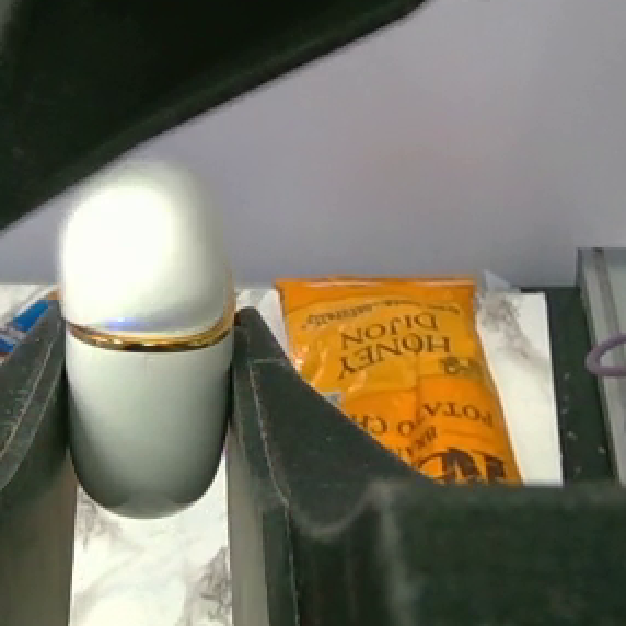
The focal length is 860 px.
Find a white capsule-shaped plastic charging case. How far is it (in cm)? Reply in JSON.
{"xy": [138, 390], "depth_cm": 10.5}
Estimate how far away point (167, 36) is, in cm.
12.5
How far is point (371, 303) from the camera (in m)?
0.677
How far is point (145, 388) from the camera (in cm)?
10.5
